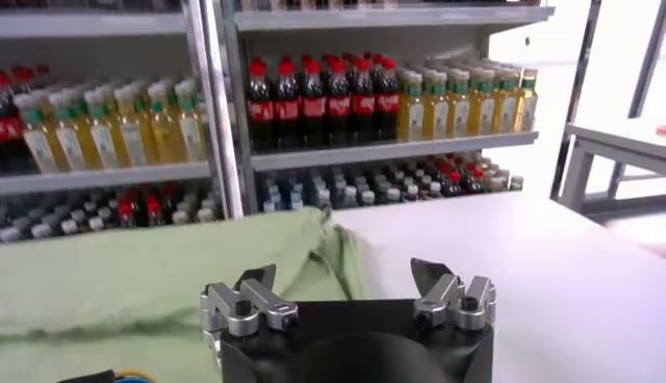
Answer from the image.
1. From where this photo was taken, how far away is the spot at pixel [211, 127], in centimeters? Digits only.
80.4
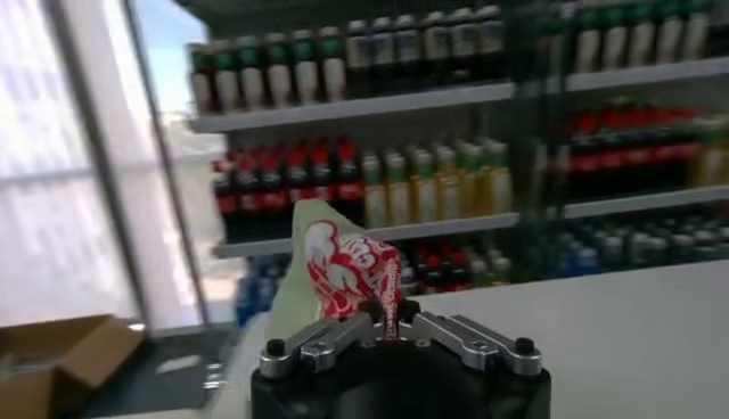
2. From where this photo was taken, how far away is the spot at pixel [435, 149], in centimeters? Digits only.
113.8
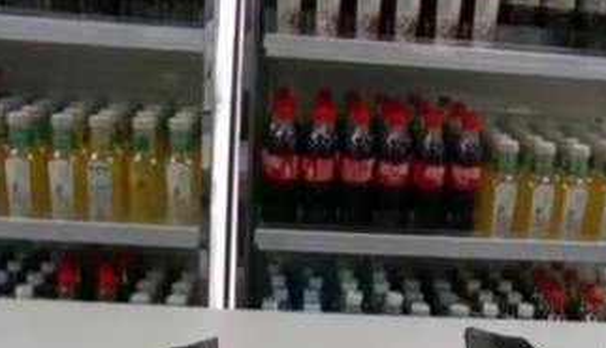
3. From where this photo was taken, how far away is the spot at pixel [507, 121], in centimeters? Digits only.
145.6
